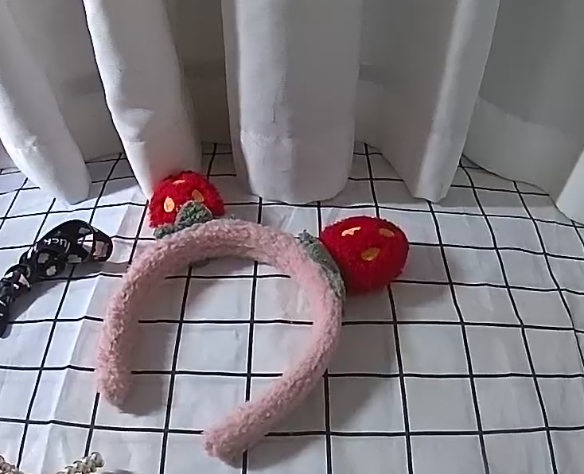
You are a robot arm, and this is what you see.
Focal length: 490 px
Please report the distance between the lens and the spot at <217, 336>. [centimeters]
30.8 centimeters.
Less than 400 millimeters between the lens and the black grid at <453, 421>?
Yep.
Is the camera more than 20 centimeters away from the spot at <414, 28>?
Yep.
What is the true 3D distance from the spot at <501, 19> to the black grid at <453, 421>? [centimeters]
Around 30.3 centimeters, point to point.
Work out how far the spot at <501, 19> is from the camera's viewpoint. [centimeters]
Depth: 33.7 centimeters.
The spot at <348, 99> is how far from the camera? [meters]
Around 0.345 meters.
